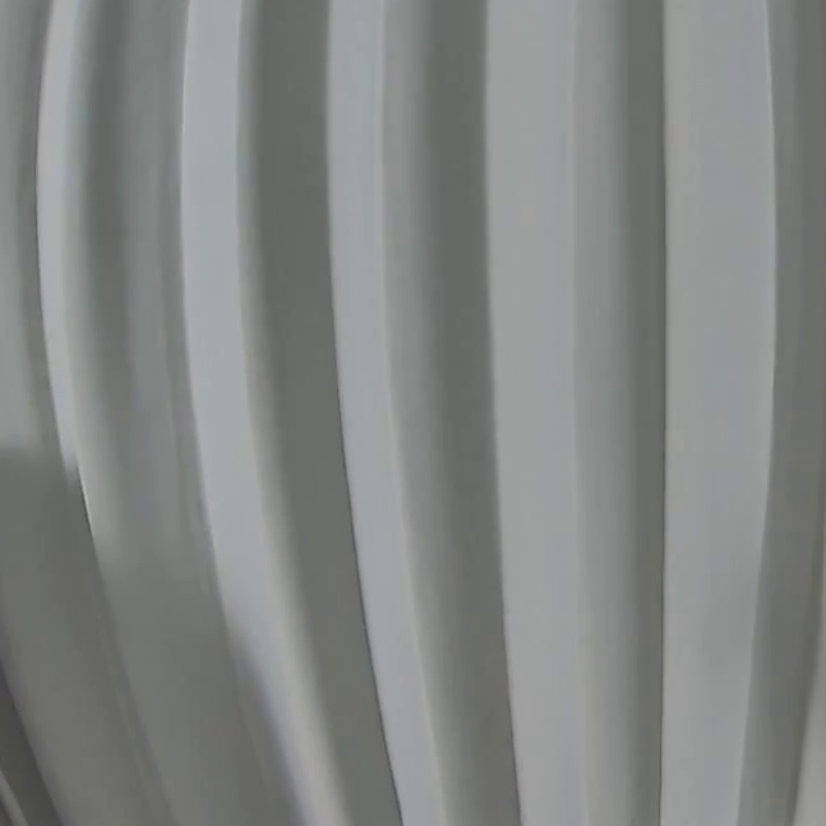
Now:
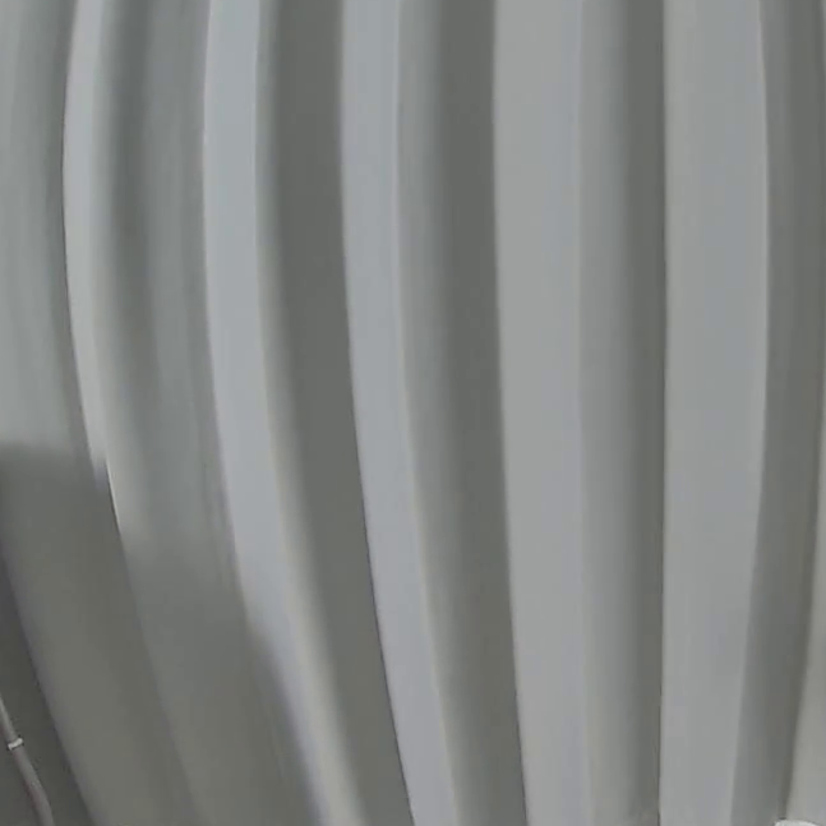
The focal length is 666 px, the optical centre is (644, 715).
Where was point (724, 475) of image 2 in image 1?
[729, 477]
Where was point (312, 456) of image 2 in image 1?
[293, 458]
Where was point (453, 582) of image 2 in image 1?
[443, 591]
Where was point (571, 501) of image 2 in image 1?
[567, 504]
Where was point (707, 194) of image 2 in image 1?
[712, 180]
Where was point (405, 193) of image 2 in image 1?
[390, 179]
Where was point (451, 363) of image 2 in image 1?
[439, 358]
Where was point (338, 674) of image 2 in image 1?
[323, 688]
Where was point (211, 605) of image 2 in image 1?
[190, 615]
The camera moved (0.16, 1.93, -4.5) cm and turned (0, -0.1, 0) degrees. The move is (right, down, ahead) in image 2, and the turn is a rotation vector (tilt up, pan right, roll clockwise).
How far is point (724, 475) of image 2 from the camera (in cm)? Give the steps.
Match in image 1: (729, 477)
Lens distortion: too large to triangulate
Depth by eye ≈ 79.8 cm
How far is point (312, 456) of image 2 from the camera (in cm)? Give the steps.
Match in image 1: (293, 458)
Lens distortion: too large to triangulate
Depth by eye ≈ 73.1 cm
